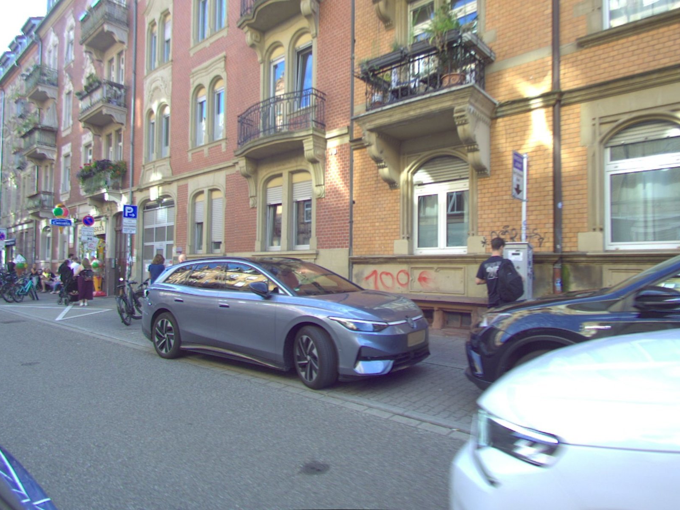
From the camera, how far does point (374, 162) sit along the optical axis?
370 inches

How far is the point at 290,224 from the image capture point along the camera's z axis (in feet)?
37.1

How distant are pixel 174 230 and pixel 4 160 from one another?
91.8 ft

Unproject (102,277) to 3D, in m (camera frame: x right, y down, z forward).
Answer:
(-11.59, 1.05, 20.73)

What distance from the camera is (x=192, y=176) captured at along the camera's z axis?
47.7 feet

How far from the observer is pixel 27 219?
27.8m

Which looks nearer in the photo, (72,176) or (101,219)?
(101,219)

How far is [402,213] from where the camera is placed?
8.90m

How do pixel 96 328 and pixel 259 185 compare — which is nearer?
pixel 96 328

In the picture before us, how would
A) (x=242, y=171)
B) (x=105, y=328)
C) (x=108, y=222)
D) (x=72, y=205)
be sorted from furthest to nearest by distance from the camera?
(x=72, y=205) → (x=108, y=222) → (x=242, y=171) → (x=105, y=328)

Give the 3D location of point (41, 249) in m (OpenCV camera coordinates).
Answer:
(-18.22, -0.31, 26.00)

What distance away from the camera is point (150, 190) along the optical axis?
16.6m

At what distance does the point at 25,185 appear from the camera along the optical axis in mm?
28997

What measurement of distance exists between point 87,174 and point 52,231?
800 cm

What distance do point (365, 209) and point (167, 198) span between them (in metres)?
9.84

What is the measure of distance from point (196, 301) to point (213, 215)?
8.49 meters

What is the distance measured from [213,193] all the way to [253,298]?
958cm

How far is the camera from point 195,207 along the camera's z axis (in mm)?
14840

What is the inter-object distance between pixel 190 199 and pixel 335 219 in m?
6.97

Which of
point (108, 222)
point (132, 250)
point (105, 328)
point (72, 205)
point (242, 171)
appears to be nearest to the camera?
point (105, 328)

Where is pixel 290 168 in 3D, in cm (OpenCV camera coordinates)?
(-132, -220, 1115)

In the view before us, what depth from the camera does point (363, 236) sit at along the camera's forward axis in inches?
375

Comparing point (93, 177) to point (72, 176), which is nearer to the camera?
point (93, 177)
